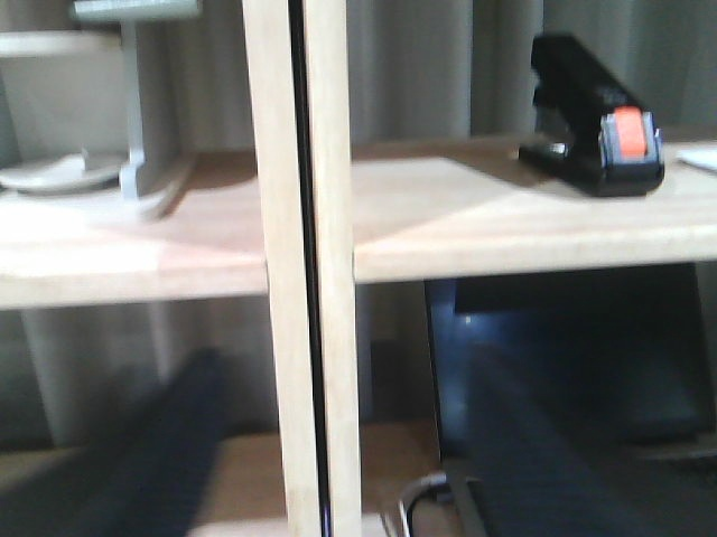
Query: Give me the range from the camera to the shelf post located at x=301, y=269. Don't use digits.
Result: twenty-six centimetres
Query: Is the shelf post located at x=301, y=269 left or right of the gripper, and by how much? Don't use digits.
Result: two centimetres to the left
